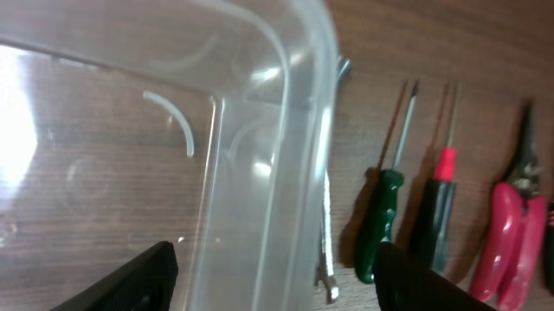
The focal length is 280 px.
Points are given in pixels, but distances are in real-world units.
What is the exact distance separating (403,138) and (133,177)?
0.17 metres

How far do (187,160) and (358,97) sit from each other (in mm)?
112

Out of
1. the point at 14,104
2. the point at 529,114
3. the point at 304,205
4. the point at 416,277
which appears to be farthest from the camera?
the point at 529,114

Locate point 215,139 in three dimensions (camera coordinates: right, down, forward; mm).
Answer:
(-34, -9, 151)

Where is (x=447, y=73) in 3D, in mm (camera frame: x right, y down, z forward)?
(124, -60, 204)

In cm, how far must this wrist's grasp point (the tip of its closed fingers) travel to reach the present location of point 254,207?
6.7

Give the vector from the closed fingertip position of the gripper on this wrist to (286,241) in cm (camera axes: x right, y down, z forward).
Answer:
(0.6, 1.7, 7.3)

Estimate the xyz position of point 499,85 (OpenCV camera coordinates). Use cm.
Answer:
(17.6, -5.6, 22.2)

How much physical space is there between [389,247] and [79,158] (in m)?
0.14

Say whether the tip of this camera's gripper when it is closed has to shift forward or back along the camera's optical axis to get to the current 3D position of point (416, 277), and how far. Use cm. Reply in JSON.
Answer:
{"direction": "back", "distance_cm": 2.5}

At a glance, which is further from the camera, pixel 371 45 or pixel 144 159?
pixel 371 45

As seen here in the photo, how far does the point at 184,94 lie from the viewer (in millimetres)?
145

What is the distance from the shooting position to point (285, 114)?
163 mm

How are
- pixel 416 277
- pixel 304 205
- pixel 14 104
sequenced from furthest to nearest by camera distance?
pixel 304 205 → pixel 14 104 → pixel 416 277

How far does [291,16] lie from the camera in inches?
6.34

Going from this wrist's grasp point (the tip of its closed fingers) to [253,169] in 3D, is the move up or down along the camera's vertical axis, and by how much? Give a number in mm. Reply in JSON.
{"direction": "up", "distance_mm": 26}

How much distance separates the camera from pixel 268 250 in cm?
16.5

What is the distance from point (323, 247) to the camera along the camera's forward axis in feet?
0.57

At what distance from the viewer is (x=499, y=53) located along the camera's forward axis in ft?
0.72

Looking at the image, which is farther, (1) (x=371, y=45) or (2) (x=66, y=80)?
(1) (x=371, y=45)

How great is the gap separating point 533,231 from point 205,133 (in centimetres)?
26.0

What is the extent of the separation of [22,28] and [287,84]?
124 millimetres

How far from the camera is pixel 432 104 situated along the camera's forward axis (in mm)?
200

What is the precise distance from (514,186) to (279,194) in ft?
0.64

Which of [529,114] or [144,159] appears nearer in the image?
[144,159]

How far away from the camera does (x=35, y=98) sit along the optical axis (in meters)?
0.12

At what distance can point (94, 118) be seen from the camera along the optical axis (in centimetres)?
13.2
